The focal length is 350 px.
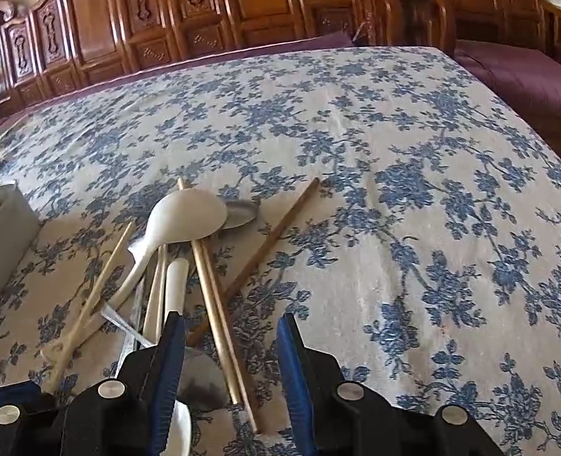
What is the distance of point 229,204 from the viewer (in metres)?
0.283

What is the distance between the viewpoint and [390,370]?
16.6 cm

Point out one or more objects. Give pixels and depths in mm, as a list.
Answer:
- worktop (432, 281): 204 mm

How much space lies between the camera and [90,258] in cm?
26.0

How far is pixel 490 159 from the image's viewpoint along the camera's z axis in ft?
0.960

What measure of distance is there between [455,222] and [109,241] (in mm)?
278

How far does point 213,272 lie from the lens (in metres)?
0.218

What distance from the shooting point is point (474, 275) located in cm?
20.2

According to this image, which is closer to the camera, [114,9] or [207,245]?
[207,245]

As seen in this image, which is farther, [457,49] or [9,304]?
[457,49]

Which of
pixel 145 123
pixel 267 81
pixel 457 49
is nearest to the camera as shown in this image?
pixel 145 123

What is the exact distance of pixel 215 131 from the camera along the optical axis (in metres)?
0.391

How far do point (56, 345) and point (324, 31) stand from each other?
4.151ft

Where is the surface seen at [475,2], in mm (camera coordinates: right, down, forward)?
(772, -840, 973)

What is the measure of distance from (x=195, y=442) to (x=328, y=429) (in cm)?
11.4

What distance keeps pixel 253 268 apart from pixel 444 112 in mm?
304

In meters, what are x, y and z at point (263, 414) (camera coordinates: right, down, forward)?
(-0.006, 0.092, 0.158)

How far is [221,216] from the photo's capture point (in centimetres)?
24.7
